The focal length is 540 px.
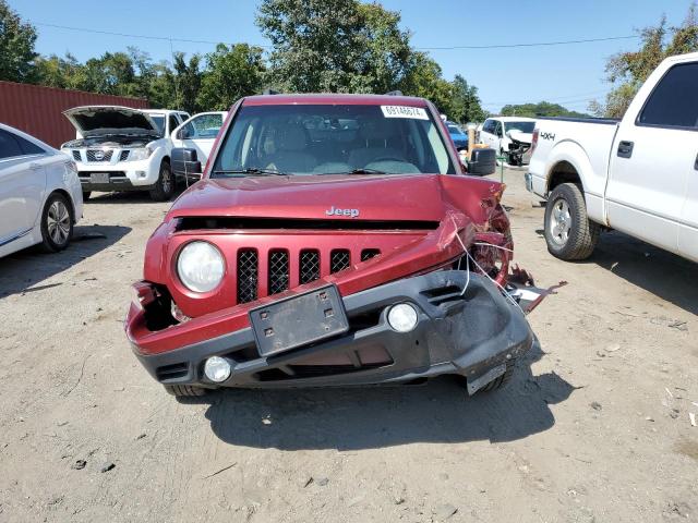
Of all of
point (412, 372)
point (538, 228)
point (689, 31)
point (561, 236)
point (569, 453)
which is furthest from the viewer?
point (689, 31)

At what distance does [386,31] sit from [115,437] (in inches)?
850

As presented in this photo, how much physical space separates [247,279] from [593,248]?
496 centimetres

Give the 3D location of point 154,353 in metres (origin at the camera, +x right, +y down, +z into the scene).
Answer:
(-0.81, 0.38, 2.24)

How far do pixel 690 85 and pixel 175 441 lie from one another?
4.75m

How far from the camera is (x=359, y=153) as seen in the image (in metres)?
3.54

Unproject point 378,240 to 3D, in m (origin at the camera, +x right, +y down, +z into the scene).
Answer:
(0.13, -0.09, 2.36)

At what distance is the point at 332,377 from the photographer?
2.30 meters

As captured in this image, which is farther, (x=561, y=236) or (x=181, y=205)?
(x=561, y=236)

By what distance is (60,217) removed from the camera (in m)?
6.75

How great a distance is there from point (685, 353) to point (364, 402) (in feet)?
7.91

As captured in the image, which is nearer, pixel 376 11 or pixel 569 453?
pixel 569 453

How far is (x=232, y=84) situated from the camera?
2986 centimetres

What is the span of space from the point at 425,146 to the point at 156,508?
2664mm

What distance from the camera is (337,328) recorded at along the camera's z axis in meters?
2.06

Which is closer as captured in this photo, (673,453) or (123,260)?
(673,453)

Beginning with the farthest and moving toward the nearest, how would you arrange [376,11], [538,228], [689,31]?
[376,11] → [689,31] → [538,228]

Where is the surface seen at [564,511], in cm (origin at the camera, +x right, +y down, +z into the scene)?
(91, 105, 228)

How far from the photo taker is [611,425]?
9.64ft

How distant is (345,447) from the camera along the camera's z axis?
2.73m

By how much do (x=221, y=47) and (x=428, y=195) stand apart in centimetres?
3080

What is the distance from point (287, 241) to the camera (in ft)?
7.66

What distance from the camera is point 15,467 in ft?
8.47
